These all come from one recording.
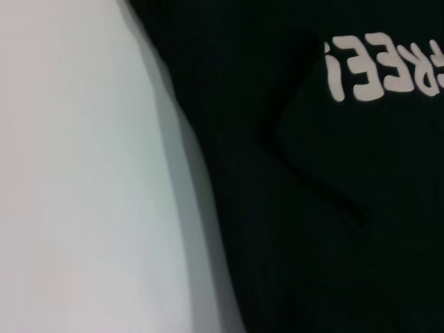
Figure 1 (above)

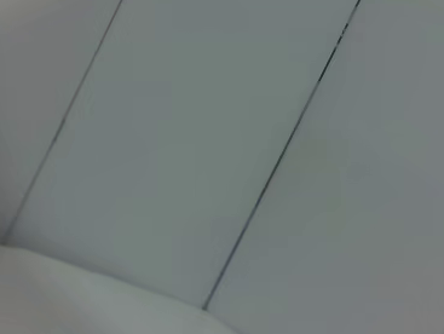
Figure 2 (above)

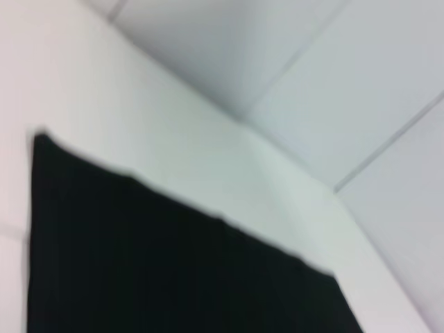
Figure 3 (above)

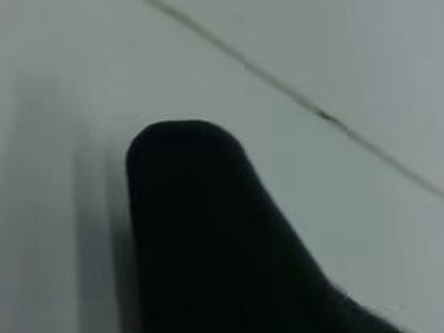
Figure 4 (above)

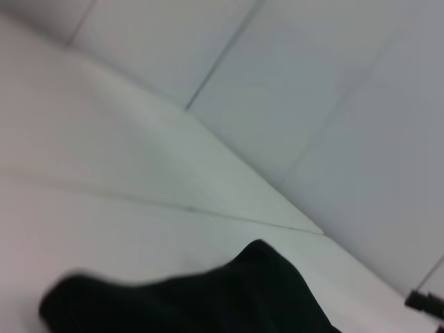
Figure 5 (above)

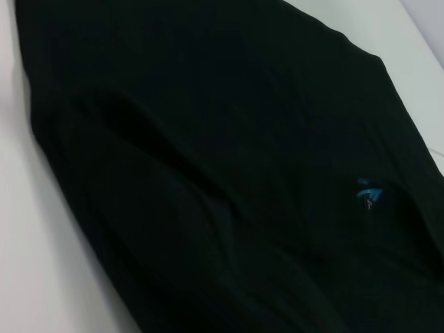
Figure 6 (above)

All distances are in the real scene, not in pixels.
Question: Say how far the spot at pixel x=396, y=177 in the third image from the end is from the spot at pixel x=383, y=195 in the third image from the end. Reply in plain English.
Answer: The distance is about 2.5 cm.

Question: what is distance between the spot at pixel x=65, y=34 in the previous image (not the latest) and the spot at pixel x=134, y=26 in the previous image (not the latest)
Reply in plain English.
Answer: Around 15.6 cm, point to point.

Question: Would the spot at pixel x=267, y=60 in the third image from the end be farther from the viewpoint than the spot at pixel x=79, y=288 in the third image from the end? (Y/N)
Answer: Y

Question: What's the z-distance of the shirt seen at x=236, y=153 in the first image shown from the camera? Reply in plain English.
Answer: Roughly 22.3 cm.

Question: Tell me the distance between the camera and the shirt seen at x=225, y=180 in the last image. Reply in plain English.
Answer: About 28.3 cm from the camera.

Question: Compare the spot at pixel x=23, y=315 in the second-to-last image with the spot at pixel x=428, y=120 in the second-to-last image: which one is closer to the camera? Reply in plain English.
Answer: That's the spot at pixel x=23, y=315 in the second-to-last image.

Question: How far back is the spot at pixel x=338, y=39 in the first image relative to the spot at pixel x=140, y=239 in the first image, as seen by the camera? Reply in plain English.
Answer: 12.4 cm more distance.

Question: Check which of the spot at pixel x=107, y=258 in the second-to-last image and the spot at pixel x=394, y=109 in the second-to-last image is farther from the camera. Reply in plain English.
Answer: The spot at pixel x=394, y=109 in the second-to-last image, it's more distant.

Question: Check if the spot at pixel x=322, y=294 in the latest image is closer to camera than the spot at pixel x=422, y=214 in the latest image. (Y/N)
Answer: Y

